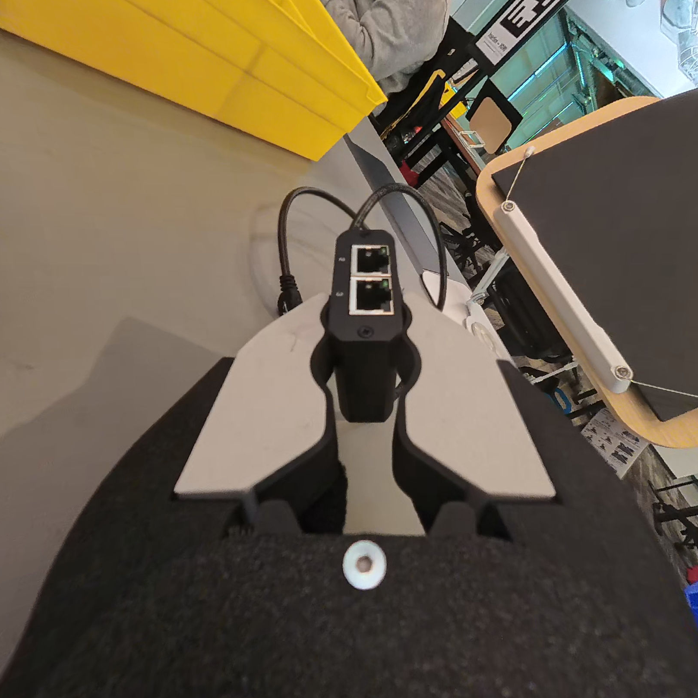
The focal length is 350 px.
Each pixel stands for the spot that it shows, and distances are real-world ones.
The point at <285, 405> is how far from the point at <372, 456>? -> Roughly 16.3 cm in a straight line.
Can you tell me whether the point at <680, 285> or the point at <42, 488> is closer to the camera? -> The point at <42, 488>, by the look of it.
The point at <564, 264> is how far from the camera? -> 32.1 cm, roughly.
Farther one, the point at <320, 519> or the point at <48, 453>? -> Farther: the point at <320, 519>
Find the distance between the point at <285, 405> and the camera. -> Depth: 8.1 cm.
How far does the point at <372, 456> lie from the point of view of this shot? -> 23.1 cm from the camera.
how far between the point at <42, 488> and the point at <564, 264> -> They're about 38.9 cm apart.
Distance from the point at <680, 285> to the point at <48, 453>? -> I'd say 44.9 cm.
